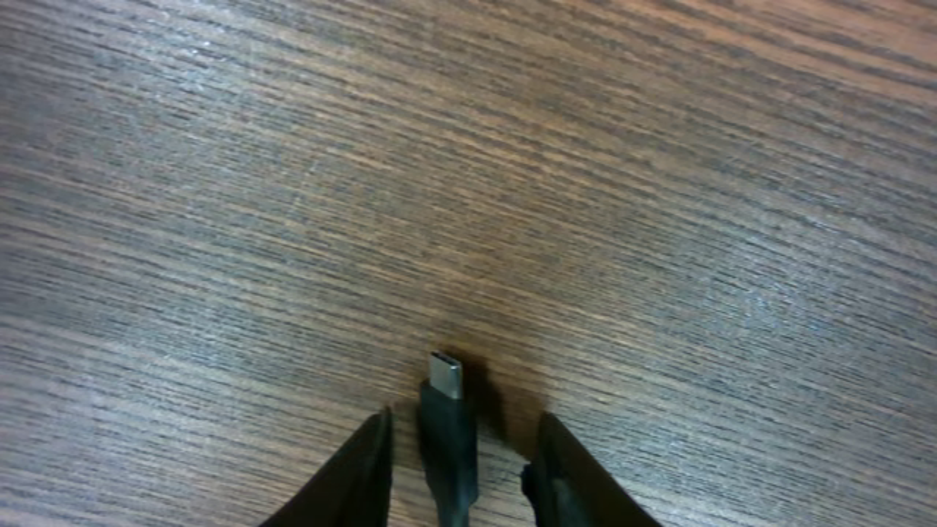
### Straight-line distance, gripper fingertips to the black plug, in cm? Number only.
0.8

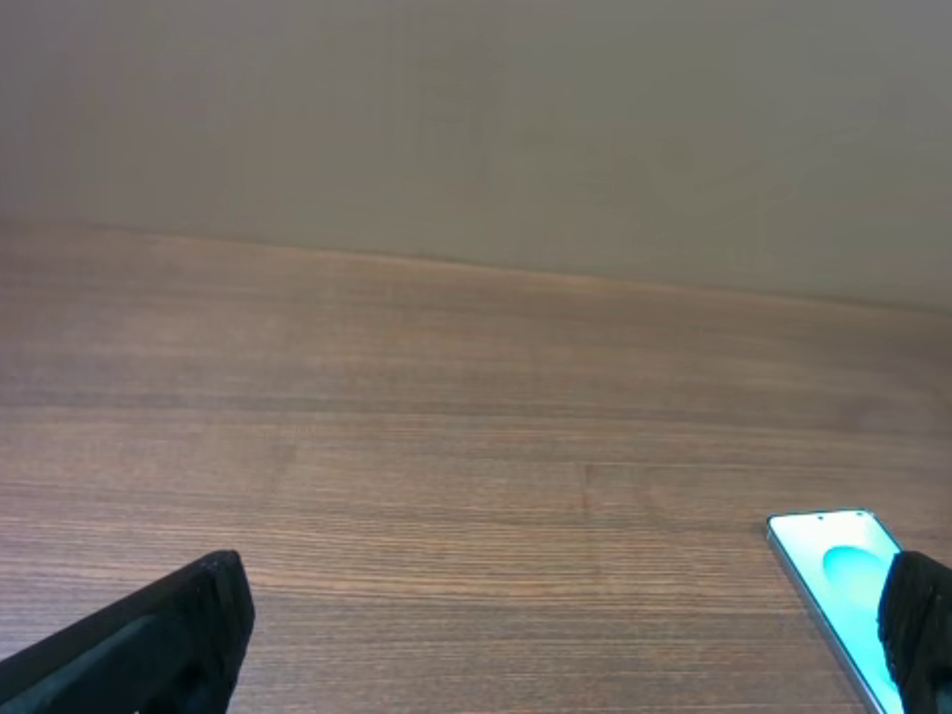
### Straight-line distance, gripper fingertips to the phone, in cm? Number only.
30.1

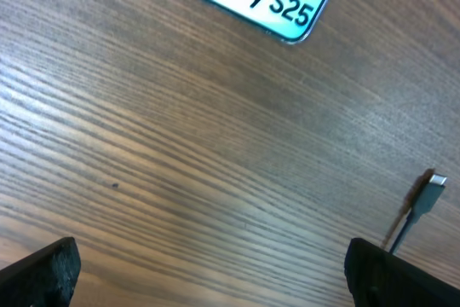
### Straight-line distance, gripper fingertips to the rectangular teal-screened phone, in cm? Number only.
10.3

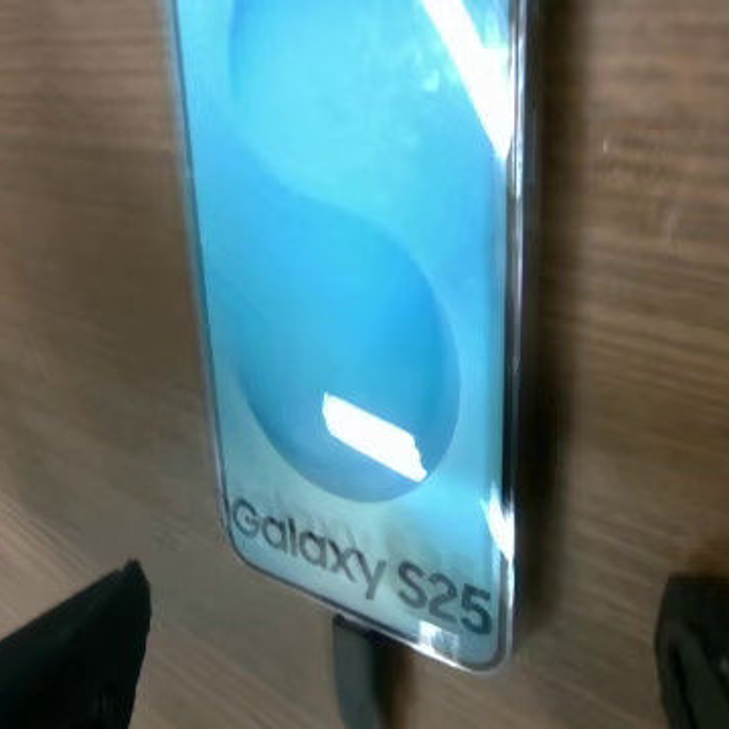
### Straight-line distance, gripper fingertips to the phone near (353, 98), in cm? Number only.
7.5

